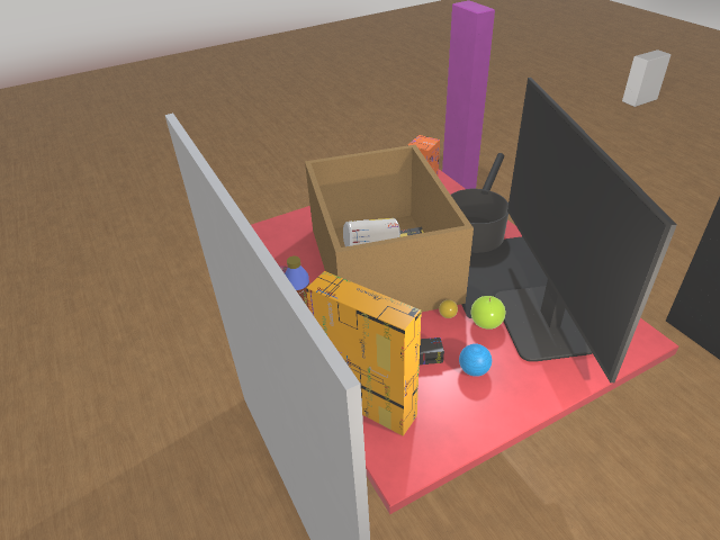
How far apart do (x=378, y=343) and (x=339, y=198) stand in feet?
2.216

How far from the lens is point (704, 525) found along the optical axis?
5.342ft

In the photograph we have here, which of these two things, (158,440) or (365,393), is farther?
(158,440)

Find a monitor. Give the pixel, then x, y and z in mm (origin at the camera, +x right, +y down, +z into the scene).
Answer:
(579,242), at (407, -51, 1032)

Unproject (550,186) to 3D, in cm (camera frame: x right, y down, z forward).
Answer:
(38.7, -17.0, 113.0)

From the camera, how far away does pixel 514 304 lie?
1304mm

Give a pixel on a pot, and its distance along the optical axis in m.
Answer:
(485,212), 1.571 m

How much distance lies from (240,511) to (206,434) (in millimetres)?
322

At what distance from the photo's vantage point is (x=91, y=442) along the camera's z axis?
1.932 m

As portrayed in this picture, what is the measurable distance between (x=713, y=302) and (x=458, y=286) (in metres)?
1.303

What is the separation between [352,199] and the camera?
1.533 metres

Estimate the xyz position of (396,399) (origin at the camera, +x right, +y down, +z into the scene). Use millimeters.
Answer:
(65, 233, 997)

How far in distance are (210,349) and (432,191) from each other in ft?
4.190

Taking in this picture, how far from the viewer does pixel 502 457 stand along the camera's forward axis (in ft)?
5.987

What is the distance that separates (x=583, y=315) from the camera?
1051 mm

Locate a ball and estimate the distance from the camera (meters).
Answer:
[475,360], 1.117 meters

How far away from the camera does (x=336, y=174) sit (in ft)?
4.834

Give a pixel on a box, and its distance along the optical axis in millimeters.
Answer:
(372, 345), 944 millimeters

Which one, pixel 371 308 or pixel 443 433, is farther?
pixel 443 433

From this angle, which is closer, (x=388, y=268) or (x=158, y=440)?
(x=388, y=268)

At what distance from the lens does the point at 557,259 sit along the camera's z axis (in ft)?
3.731
